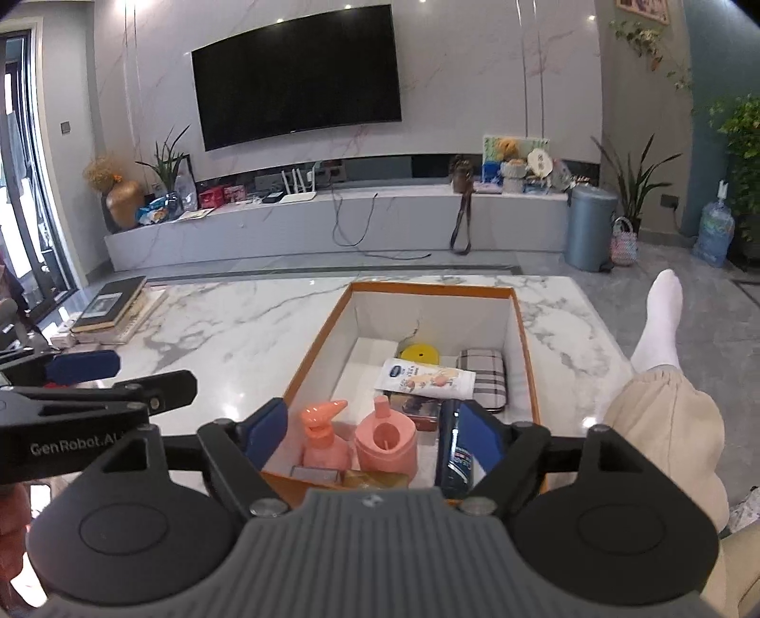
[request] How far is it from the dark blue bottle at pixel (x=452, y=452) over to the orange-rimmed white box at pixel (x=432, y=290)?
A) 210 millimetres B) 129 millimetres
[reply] A
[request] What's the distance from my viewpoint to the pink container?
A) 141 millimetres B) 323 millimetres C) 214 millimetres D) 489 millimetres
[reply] B
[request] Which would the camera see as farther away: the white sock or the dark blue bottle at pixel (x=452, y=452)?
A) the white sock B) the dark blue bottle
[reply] A
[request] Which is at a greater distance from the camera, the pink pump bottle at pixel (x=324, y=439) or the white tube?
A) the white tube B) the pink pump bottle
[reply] A
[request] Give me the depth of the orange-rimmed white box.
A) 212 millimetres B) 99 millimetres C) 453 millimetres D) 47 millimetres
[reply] C
